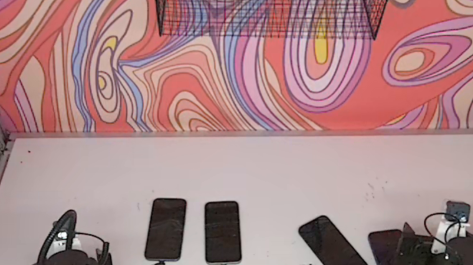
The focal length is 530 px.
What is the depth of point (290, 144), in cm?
125.7
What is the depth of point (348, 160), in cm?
119.8
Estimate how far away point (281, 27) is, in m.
1.068
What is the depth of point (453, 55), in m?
1.114
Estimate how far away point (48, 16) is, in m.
1.037
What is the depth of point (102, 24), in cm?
105.5
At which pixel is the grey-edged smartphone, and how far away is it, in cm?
(221, 218), 107.5 cm
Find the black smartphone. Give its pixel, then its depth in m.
(342, 262), 1.016 m
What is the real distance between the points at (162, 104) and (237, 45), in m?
0.229
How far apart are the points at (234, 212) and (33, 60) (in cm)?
53.2
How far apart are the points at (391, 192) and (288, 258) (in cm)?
28.4
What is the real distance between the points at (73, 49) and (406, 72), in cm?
71.1
